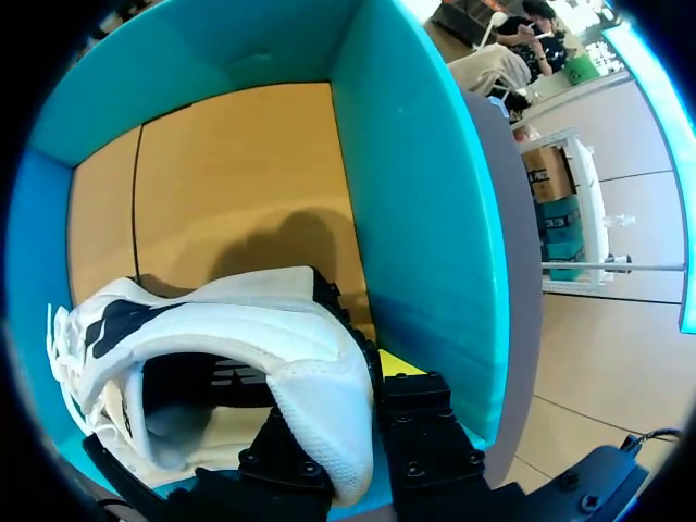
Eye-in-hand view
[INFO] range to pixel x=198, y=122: 140 mm
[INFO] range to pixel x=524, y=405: 316 mm
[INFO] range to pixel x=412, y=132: 94 mm
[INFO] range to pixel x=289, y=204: 175 mm
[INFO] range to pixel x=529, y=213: 291 mm
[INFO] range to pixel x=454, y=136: 71 mm
